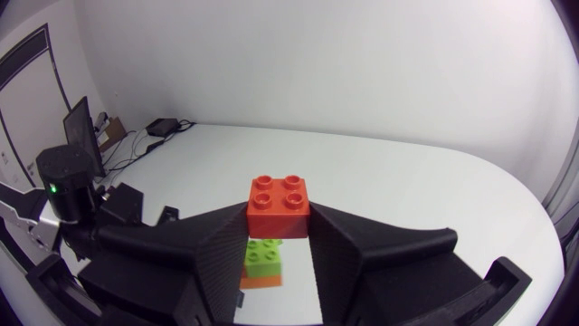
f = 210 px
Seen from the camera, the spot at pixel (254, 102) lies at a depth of 77.5 cm.
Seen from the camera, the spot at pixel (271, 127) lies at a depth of 81.5 cm.
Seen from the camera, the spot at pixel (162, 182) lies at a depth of 65.1 cm.
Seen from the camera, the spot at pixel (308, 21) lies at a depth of 50.3 cm.
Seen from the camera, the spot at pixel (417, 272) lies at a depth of 3.2 cm.
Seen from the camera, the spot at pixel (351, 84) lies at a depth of 56.7 cm.
